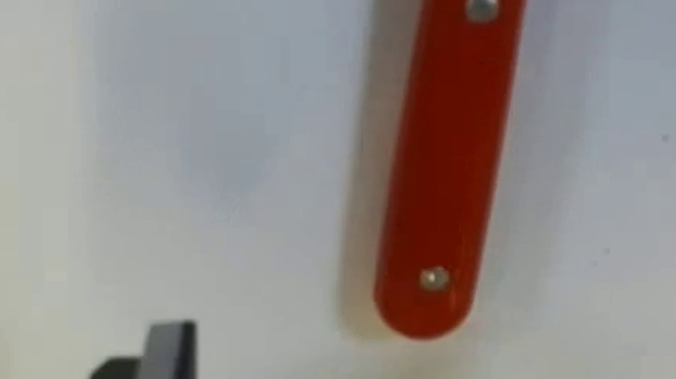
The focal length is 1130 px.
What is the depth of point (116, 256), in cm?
21.5
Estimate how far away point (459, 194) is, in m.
0.197
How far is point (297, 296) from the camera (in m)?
0.221
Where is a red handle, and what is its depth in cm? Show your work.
Location: (439, 185)
Endpoints: (407, 91), (507, 109)
Apparent size = √((507 − 407)² + (109 − 91)²) = 102 px
True size ≈ 1.7 cm
Depth = focal length × true size ÷ apparent size = 1130 × 1.7 ÷ 102 = 18.8 cm
